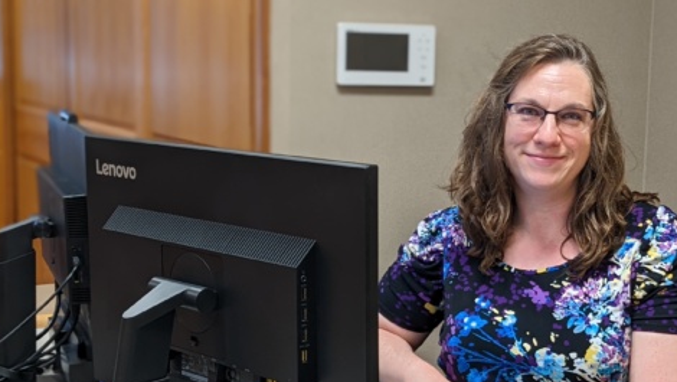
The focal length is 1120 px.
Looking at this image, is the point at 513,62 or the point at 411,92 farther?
the point at 411,92

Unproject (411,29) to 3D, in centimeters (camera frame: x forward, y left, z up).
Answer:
(258, -17, 37)

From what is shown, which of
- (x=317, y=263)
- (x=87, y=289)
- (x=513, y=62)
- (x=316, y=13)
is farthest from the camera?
(x=316, y=13)

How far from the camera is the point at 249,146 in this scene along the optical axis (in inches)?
107

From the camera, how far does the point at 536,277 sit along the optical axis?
6.53 feet

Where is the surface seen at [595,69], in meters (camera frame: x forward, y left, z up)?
(2.04, -0.47, 0.22)

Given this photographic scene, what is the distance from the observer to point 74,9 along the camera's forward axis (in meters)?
4.13

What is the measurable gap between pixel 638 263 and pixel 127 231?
906 mm

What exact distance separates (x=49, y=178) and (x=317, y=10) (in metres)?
0.78

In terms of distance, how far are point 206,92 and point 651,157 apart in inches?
45.7

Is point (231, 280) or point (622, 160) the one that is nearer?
point (231, 280)

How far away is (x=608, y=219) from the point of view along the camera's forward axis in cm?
195

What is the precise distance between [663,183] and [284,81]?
987mm

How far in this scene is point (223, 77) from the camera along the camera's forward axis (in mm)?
2857

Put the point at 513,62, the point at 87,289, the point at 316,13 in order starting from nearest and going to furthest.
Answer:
the point at 87,289
the point at 513,62
the point at 316,13

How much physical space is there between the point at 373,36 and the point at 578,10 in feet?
1.83

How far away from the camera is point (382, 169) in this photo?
8.68 ft

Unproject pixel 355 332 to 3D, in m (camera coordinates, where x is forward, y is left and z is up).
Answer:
(1.27, -0.02, -0.16)

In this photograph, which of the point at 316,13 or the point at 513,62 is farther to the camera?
the point at 316,13

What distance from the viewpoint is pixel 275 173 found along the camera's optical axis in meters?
1.31

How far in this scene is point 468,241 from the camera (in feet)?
6.84

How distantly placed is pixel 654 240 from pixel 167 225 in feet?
2.99

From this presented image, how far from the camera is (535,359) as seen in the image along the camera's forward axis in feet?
6.39
